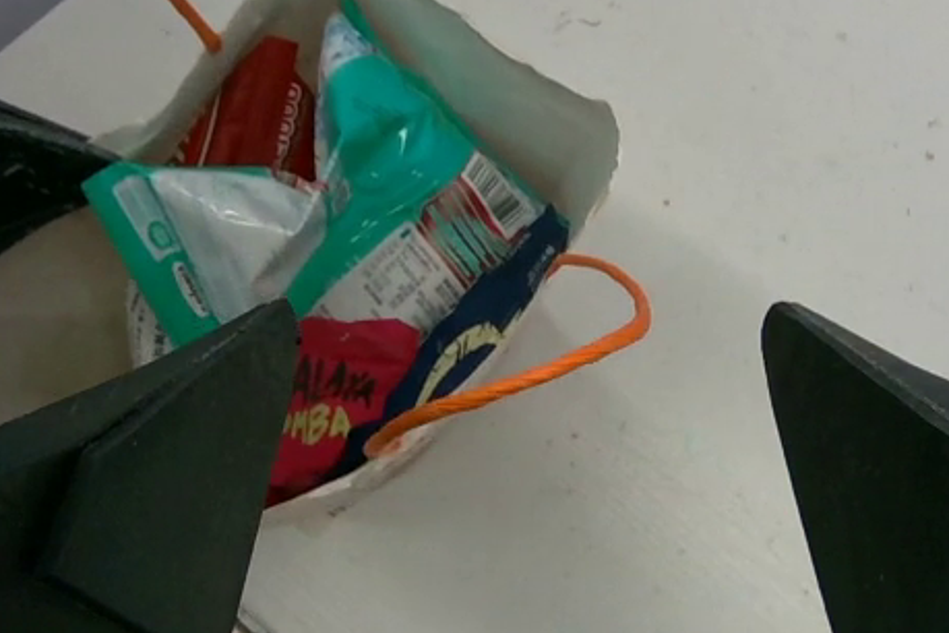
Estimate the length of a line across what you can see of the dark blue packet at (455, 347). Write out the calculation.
Actual size ≈ 12.9 cm
Opposite edges: (341, 475), (566, 224)
Apparent size = √((566 - 341)² + (475 - 224)²) = 337 px
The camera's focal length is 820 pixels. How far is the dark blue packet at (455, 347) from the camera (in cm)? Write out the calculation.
Depth = focal length × actual size / apparent size = 820 × 12.9 / 337 = 31.4 cm
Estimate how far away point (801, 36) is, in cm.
59.5
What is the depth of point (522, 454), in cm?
48.1
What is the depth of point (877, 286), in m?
0.524
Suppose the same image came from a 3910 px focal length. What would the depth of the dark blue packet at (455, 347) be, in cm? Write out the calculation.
Depth = focal length × actual size / apparent size = 3910 × 12.9 / 337 = 149.7 cm
